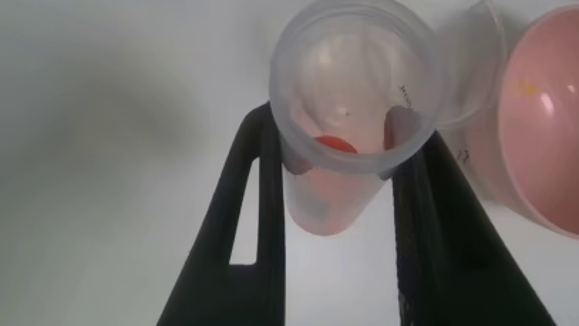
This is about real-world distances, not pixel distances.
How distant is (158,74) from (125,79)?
1.9cm

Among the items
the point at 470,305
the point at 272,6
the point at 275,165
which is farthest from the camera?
the point at 272,6

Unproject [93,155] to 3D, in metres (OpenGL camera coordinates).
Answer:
(-0.113, 0.004, -0.268)

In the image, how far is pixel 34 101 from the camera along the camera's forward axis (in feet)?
0.85

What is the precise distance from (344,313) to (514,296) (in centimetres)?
25.1

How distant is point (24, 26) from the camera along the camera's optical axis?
25.8 centimetres

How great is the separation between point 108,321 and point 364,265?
0.16m

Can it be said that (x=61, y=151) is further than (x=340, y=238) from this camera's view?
No

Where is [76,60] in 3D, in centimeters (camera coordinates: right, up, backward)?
(-12.3, 5.9, -26.5)

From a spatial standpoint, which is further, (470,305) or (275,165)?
(275,165)

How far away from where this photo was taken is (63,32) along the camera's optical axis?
263 millimetres

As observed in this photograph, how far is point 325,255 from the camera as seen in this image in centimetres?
31.0

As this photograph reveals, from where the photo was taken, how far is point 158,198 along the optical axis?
279 mm

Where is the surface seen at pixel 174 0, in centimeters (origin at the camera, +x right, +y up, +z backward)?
(-7.1, 10.0, -28.2)

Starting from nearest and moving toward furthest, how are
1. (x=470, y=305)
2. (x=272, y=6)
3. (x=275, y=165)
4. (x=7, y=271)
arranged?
(x=470, y=305), (x=275, y=165), (x=7, y=271), (x=272, y=6)

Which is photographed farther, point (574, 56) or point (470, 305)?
point (574, 56)

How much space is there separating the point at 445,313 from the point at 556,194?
1.035 feet

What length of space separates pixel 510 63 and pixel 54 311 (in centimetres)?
29.6

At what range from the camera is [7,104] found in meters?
0.26

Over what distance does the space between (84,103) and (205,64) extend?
74 mm

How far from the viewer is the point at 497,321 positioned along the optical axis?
2.83 inches

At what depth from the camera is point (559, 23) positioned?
0.961ft

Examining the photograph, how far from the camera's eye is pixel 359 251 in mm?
317
